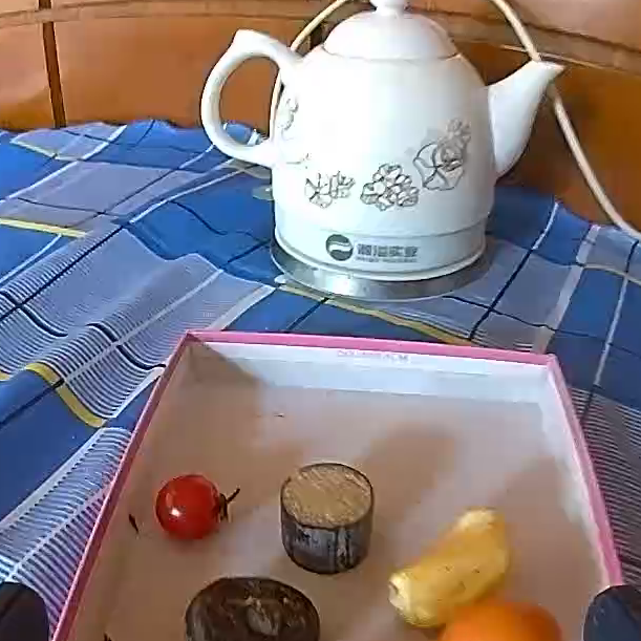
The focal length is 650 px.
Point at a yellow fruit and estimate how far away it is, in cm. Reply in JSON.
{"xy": [463, 563], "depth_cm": 20.8}
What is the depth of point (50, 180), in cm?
57.7
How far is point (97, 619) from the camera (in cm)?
21.4
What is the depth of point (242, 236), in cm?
45.6
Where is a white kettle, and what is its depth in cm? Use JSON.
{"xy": [386, 151], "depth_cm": 34.2}
